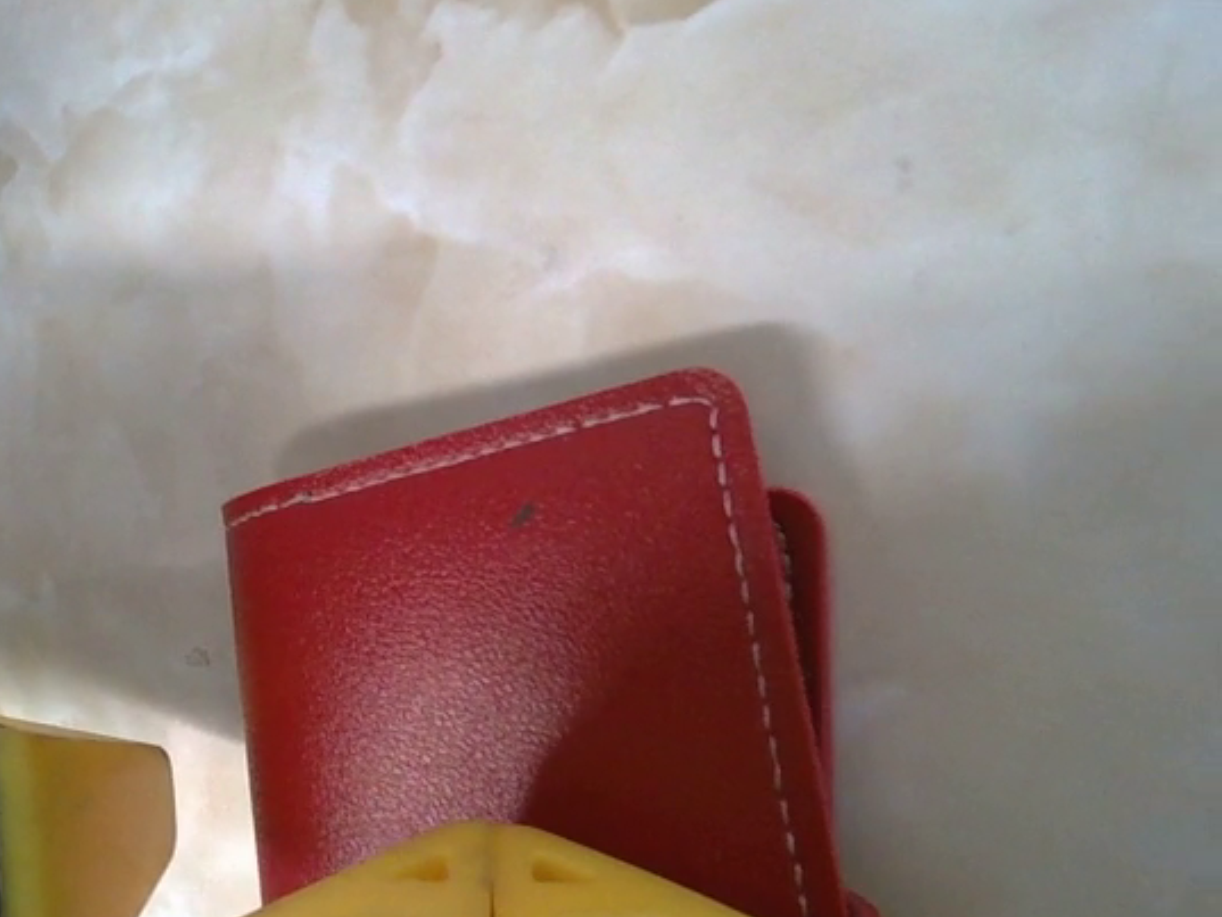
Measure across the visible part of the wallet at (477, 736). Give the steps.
Actual size ≈ 6.6 cm
Opposite edges: (251, 770), (830, 685)
Apparent size = √((830 - 251)² + (770 - 685)²) = 585 px
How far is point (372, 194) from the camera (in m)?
0.126
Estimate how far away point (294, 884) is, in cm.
10.4
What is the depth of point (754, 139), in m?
0.097
